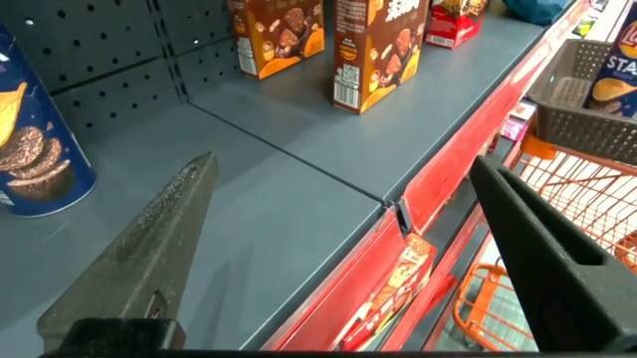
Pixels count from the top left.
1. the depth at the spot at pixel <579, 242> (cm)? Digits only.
8.2
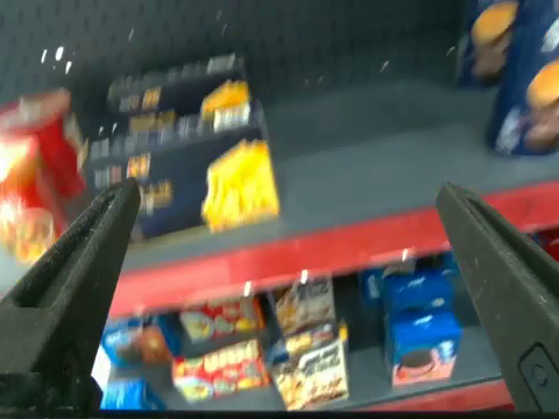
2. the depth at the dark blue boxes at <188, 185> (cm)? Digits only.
33.5
